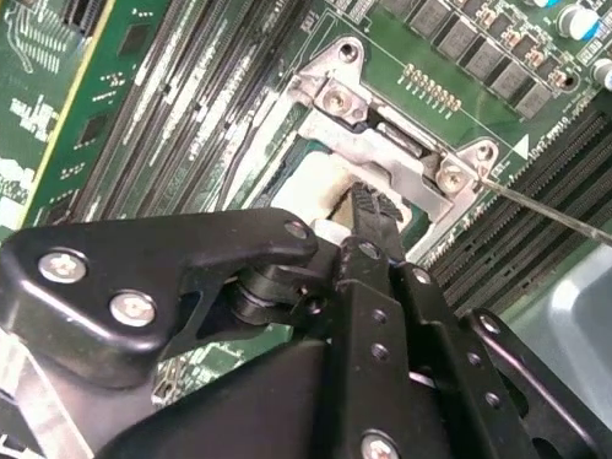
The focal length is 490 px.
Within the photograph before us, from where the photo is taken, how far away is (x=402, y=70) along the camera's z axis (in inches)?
5.81

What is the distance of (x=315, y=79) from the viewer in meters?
0.149

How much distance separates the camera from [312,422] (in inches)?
2.72

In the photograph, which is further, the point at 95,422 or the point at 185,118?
the point at 185,118

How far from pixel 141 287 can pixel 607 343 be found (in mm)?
158

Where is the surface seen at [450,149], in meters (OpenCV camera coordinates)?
(0.048, -0.027, 0.160)

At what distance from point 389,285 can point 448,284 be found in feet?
0.272

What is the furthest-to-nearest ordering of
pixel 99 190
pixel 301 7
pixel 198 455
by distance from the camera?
pixel 99 190 → pixel 301 7 → pixel 198 455

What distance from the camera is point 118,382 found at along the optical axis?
6.8 cm

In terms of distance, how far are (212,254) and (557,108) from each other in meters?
0.122

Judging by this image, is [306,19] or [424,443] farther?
[306,19]

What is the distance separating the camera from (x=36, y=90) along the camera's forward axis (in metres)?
0.156

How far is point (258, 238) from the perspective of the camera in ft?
0.337

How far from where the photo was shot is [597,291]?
17.4 cm

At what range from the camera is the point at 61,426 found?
6.3 centimetres

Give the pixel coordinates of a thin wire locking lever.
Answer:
(561, 217)

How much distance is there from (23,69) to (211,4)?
0.206 ft

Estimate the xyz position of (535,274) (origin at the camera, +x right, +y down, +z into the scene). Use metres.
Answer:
(0.089, 0.017, 0.184)
